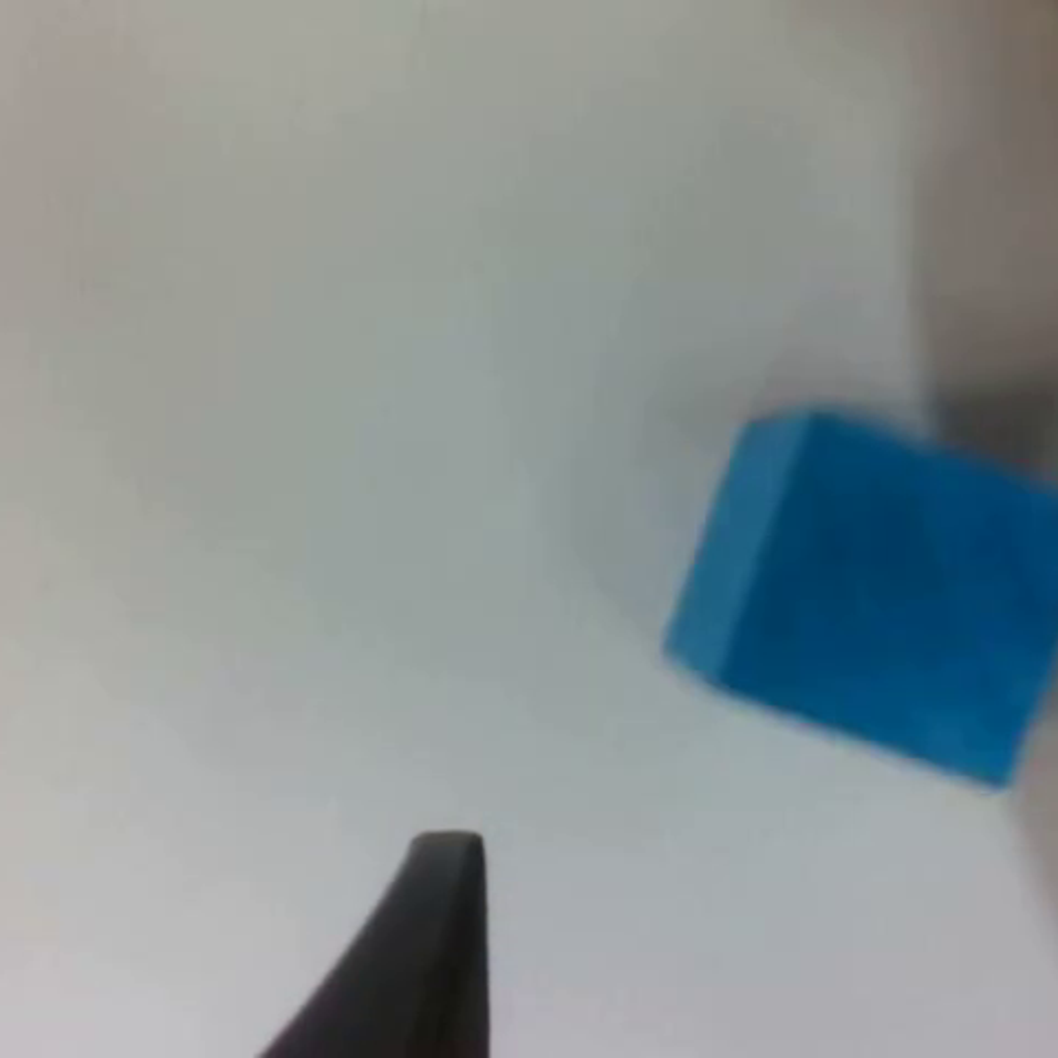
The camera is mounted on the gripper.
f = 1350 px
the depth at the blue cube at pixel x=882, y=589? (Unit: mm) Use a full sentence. The blue cube at pixel x=882, y=589 sits 211 mm from the camera.
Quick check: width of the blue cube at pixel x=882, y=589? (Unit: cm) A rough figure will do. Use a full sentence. From the image, the width of the blue cube at pixel x=882, y=589 is estimated at 6 cm.
